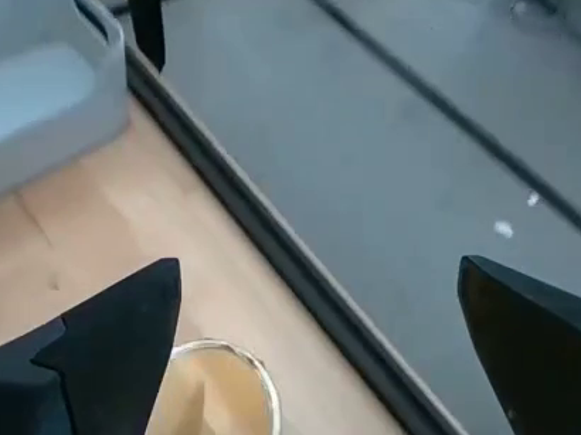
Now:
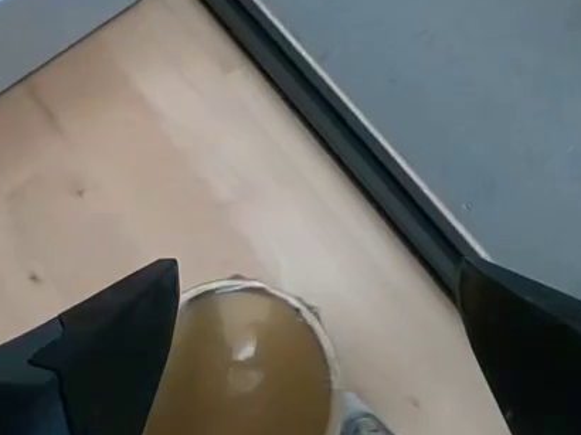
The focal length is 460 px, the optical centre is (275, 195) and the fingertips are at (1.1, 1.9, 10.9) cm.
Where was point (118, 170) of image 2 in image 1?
[91, 270]
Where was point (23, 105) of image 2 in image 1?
[9, 211]
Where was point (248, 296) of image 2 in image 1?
[218, 353]
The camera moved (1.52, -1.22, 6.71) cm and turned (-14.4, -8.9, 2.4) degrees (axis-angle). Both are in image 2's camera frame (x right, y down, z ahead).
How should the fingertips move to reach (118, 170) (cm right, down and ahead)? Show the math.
Match in image 1: (91, 270)
Lens distortion: small
Without the rotation = (91, 270) rotated by (14.4, 8.9, -2.4) degrees = (172, 158)
Parallax in x = 172 - 118 = 54 px
Pixels from centre = 172 - 275 = -103 px
Depth = (focal length * move right - pixels from centre * move ahead) / parallax = (460 * 1.52 - (-103) * 6.71) / 54 = (699.2 - (-691.13)) / 54 = 1390.33 / 54 = 25.7 cm
Right of the camera = (x - centre x) * depth / focal length = (118 - 275) * 25.7 / 460 = -8.8 cm
Down from the camera = (y - centre y) * depth / focal length = (170 - 195) * 25.7 / 460 = -1.4 cm
From the fingertips = (right, down, depth) - fingertips = (-8.8, -1.4, 25.7) - (1.1, 1.9, 10.9) = (-9.9, -3.3, 14.8) cm
Would closing now pinch that exact spot? no
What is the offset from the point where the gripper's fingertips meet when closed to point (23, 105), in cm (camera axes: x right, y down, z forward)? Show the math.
Match in image 1: (9, 211)
Lens distortion: small
Without the rotation = (9, 211) rotated by (14.4, 8.9, -2.4) degrees = (92, 106)
Parallax in x = 92 - 23 = 69 px
Pixels from centre = 92 - 275 = -183 px
Depth = (focal length * move right - pixels from centre * move ahead) / parallax = (460 * 1.52 - (-183) * 6.71) / 69 = (699.2 - (-1227.93)) / 69 = 1927.13 / 69 = 27.9 cm
Right of the camera ≈ -15.4 cm
Down from the camera ≈ -5.5 cm
From the fingertips = (right, down, depth) - fingertips = (-15.4, -5.5, 27.9) - (1.1, 1.9, 10.9) = (-16.5, -7.4, 17.0) cm
Would closing now pinch that exact spot? no
